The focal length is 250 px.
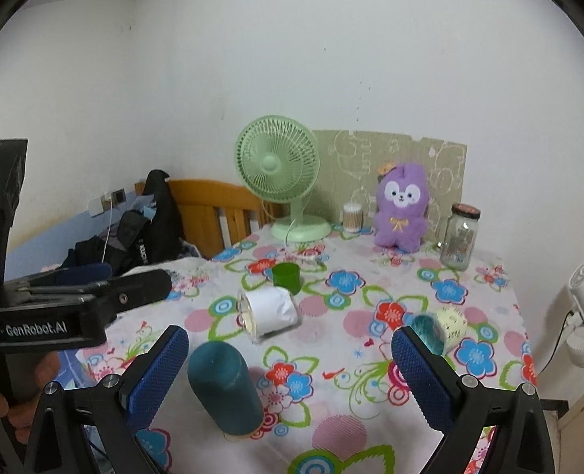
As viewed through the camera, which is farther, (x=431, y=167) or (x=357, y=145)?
(x=357, y=145)

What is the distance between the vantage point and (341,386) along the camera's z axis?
0.259 metres

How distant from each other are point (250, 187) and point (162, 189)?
577 millimetres

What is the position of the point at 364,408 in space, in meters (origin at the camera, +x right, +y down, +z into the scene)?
(0.087, 0.198, 0.225)

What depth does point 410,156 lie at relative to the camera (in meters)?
0.577

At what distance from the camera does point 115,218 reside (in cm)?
114.7

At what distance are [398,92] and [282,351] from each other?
25.85 inches

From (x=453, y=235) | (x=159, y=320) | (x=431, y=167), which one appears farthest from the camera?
(x=431, y=167)

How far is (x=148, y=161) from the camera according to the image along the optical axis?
3.737ft

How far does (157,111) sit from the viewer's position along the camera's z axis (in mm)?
970

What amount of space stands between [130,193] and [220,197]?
2.571 ft

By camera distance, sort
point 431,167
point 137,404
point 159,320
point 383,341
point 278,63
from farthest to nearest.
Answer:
point 278,63, point 431,167, point 159,320, point 383,341, point 137,404

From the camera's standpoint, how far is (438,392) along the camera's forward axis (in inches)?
2.42

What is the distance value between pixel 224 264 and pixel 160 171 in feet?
2.416

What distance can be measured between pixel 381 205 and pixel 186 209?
2.793 feet

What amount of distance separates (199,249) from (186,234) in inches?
4.30

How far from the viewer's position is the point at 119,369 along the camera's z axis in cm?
26.9

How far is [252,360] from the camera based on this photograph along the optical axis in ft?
1.008

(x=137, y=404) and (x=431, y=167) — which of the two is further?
(x=431, y=167)

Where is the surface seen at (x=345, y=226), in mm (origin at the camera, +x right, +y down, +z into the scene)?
(157, -31, 705)

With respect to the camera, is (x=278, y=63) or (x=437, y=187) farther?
(x=278, y=63)

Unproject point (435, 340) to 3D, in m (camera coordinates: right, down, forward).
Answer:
(0.219, 0.152, 0.301)

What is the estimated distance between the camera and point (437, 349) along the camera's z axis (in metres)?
0.285
